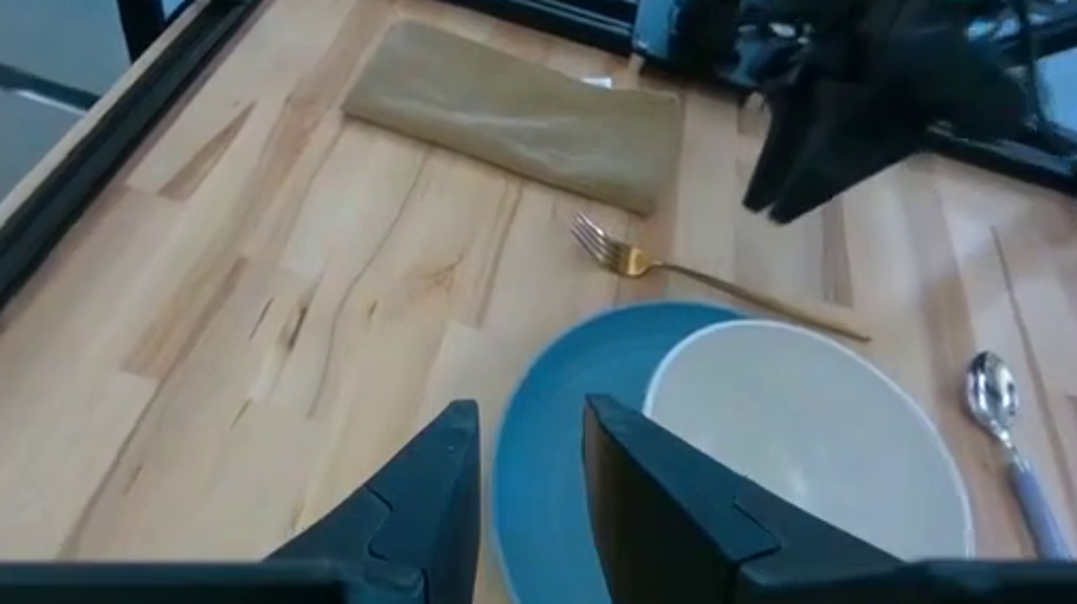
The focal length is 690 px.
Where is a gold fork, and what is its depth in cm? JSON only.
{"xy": [620, 256], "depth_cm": 46.1}
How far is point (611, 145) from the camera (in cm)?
51.3
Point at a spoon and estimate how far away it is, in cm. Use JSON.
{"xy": [990, 383], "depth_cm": 43.4}
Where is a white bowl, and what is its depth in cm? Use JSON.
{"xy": [777, 403], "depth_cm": 34.7}
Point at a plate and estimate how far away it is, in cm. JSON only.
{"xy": [601, 360], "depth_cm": 38.6}
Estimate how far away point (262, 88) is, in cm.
49.8
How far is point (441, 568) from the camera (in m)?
0.062
